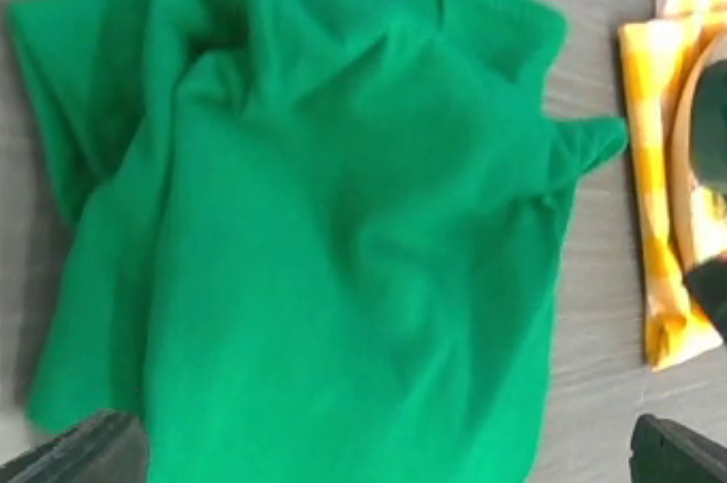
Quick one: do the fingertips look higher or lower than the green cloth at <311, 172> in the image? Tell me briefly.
In the image, the fingertips appear lower than the green cloth at <311, 172>.
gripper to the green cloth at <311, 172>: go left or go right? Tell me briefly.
I'd say left.
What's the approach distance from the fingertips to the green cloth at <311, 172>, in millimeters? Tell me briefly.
About 109 mm, forward only.
